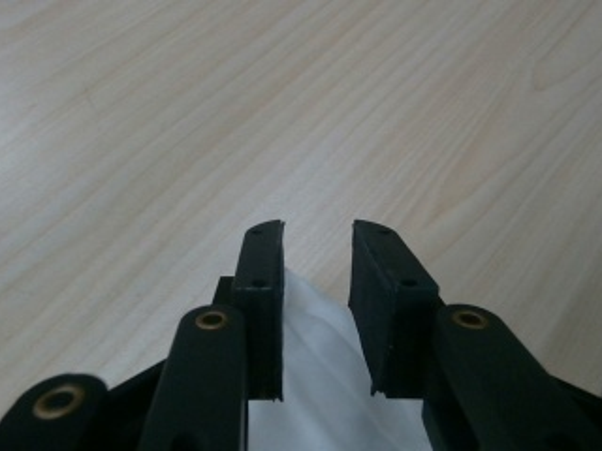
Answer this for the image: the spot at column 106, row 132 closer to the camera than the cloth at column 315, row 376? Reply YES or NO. NO
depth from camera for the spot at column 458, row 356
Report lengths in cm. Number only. 6
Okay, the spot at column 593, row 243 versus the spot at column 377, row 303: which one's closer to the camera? spot at column 377, row 303
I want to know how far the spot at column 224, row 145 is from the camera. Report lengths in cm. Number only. 19
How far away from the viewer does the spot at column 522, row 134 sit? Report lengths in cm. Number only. 20
